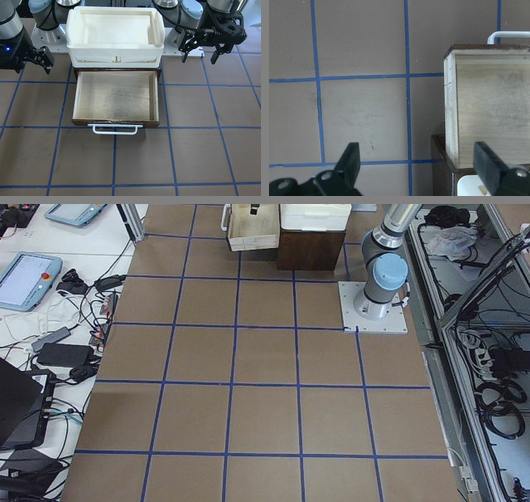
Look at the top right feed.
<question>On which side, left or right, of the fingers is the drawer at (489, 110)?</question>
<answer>Right!</answer>
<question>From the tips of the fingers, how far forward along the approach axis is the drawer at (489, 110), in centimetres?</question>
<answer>That'd be 24.0 cm.</answer>
